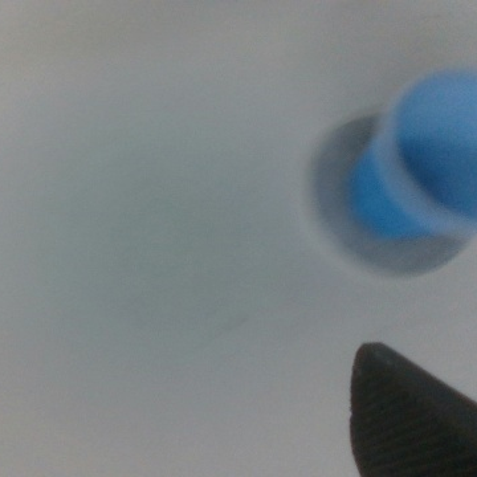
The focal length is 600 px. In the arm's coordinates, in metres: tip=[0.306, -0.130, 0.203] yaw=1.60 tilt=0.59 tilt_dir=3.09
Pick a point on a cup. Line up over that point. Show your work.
Cup: at (463, 150)
Spot straight below the gripper: (151, 374)
Gap right in the picture ≈ 0.148 m
Gap up in the picture ≈ 0.096 m
Picture right, in the arm's axes = (cos(yaw), sin(yaw)) = (cos(1.60), sin(1.60)) = (-0.029, 1.000)
Picture up, in the arm's axes = (-sin(yaw), cos(yaw)) = (-1.000, -0.029)
Move = gap right · picture right + gap up · picture up = 0.148 · (-0.029, 1.000) + 0.096 · (-1.000, -0.029) = (-0.100, 0.145) m
Goal = tip + move = (0.306, -0.130) + (-0.100, 0.145) = (0.206, 0.015) m
Length of the move = √((-0.100)² + 0.145²) = 0.176 m
Lined up before moving (within 0.02 m)? 0.176 ≥ 0.02, so no
